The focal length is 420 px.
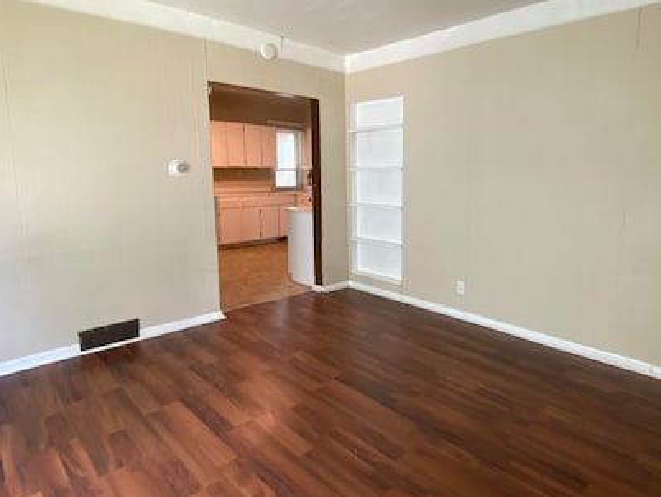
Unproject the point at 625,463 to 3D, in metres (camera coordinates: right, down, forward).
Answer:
(1.44, 1.03, 1.94)

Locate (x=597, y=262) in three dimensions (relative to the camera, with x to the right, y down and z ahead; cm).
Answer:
(199, 10, 290)

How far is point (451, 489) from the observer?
1.86 m

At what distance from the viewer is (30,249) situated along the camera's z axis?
3.16 metres

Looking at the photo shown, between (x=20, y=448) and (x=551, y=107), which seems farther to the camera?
(x=551, y=107)

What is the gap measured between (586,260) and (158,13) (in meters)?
3.88

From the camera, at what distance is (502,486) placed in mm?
1856

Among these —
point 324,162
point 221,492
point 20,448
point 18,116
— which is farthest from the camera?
point 324,162

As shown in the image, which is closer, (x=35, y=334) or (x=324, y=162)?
(x=35, y=334)

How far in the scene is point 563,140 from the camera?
298cm

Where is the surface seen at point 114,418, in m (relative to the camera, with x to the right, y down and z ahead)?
(-1.20, 0.95, 2.57)

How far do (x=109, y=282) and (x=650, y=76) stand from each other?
4.21 m

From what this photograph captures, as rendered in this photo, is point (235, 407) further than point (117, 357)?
No

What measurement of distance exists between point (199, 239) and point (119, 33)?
5.71ft

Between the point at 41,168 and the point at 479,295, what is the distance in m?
3.58

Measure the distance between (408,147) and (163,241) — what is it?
2467 mm

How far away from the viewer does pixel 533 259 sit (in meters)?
3.27

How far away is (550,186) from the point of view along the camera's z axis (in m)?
3.10

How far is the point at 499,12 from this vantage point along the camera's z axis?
318cm

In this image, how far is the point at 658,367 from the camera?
2.68m

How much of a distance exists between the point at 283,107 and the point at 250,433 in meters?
6.79

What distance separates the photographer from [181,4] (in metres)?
3.37

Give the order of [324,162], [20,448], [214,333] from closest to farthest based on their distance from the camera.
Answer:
[20,448], [214,333], [324,162]
